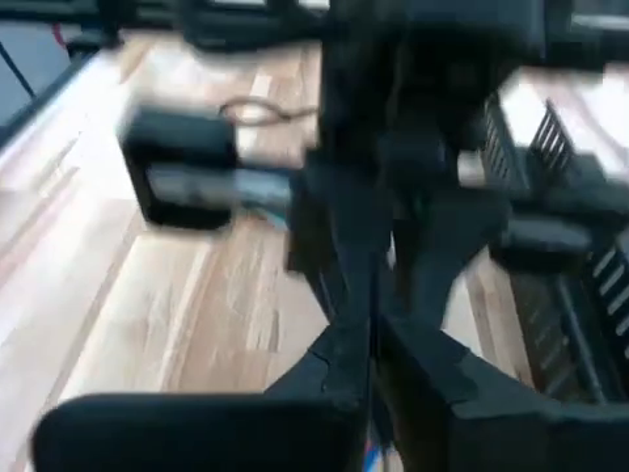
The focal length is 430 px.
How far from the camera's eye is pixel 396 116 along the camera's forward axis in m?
0.15

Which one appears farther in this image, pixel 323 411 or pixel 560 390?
pixel 560 390

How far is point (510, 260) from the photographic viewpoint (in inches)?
7.19

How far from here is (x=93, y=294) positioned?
259 millimetres

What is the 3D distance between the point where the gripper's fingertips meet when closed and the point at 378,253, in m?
0.03

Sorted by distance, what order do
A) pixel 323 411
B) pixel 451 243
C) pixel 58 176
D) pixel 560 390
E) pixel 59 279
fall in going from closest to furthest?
pixel 323 411 < pixel 451 243 < pixel 560 390 < pixel 59 279 < pixel 58 176

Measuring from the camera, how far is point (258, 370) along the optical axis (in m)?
0.23

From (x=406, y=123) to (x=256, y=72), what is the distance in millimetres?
365

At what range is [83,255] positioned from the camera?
0.923 ft

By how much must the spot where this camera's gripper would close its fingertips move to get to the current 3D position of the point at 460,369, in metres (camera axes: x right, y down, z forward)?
(0.008, 0.002, -0.042)

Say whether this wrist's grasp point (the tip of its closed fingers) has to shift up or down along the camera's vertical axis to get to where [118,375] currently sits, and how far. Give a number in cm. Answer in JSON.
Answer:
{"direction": "down", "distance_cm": 5.3}

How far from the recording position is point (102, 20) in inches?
20.24

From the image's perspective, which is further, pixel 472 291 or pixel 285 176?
pixel 472 291

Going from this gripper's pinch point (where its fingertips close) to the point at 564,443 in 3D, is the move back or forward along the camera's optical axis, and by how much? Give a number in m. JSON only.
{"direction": "back", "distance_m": 0.073}

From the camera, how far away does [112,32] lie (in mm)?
519

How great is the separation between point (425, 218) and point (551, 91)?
0.43 metres

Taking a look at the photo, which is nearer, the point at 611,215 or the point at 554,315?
the point at 611,215

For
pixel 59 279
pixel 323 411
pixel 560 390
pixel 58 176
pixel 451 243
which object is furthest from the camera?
pixel 58 176

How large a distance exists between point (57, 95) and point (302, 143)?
0.833 ft

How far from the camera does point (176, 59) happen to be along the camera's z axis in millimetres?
490

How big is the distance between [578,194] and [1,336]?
297 mm

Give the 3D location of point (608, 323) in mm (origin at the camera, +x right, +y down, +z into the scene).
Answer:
(172, 51, 237)

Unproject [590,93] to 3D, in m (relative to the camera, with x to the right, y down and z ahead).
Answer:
(0.313, -0.161, 0.464)

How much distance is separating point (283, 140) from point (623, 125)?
0.35 meters

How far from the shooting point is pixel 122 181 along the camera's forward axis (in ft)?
1.10

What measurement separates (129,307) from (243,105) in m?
0.24

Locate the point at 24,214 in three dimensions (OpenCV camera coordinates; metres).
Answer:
(-0.205, -0.015, 0.307)
